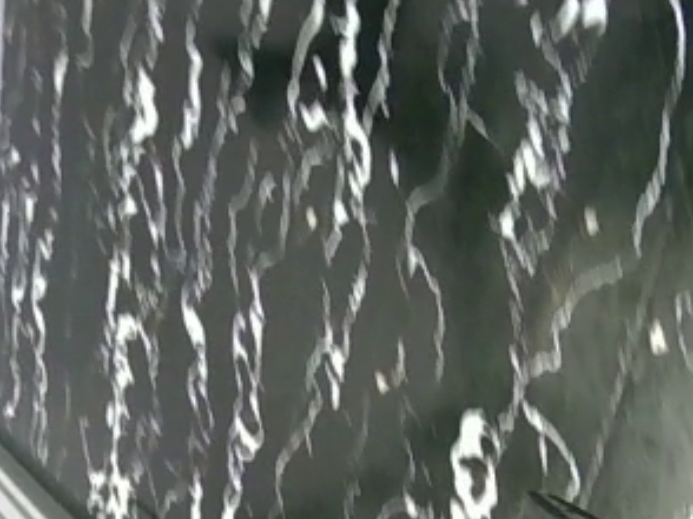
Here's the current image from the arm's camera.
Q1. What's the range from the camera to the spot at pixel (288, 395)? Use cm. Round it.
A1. roughly 47 cm

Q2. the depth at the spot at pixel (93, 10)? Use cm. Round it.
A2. roughly 63 cm

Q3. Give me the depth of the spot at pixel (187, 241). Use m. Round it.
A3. roughly 0.54 m

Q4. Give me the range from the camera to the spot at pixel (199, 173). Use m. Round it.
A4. roughly 0.53 m

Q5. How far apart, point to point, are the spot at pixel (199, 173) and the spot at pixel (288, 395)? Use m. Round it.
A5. roughly 0.14 m

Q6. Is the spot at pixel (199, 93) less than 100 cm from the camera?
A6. yes

